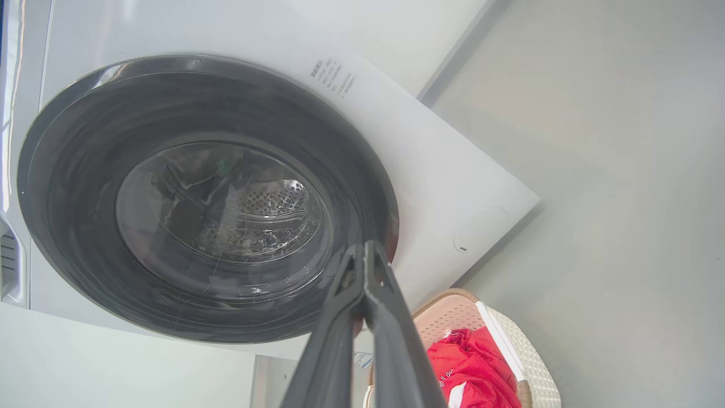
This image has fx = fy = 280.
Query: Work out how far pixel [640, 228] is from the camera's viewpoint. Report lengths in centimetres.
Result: Roughly 36.5cm.
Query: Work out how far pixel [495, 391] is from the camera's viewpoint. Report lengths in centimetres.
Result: Roughly 37.6cm.
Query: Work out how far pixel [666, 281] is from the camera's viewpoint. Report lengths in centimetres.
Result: Roughly 32.5cm.
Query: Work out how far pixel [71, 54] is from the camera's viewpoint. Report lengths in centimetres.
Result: Roughly 23.4cm.
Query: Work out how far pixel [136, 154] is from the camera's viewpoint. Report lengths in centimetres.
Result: Roughly 31.3cm.
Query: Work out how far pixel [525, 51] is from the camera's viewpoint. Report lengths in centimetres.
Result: Roughly 64.1cm.
